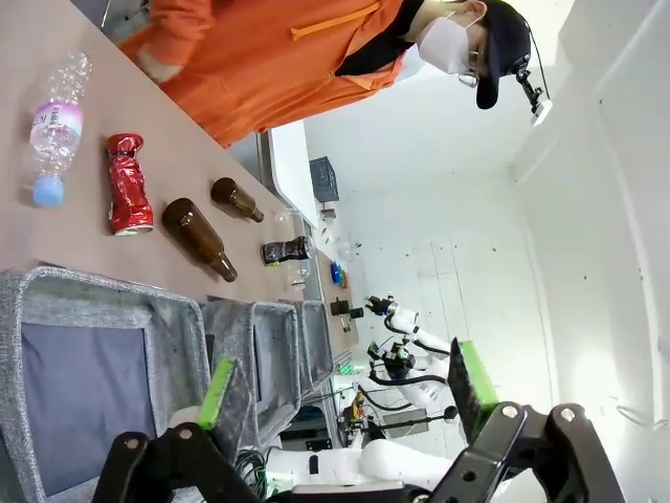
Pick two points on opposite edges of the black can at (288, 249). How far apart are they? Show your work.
Physical size ≈ 13.3 cm
Edge pixels: (260, 255), (311, 246)
Size in the image = √((311 − 260)² + (255 − 246)²) = 52 px
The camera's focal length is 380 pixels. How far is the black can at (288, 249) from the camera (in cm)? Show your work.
Depth = focal length × physical size / size in the image = 380 × 13.3 / 52 = 97.2 cm
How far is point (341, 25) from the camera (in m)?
0.61
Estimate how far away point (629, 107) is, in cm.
150.4
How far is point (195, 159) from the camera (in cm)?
65.7
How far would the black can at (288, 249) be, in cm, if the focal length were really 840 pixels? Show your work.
Depth = focal length × physical size / size in the image = 840 × 13.3 / 52 = 214.8 cm
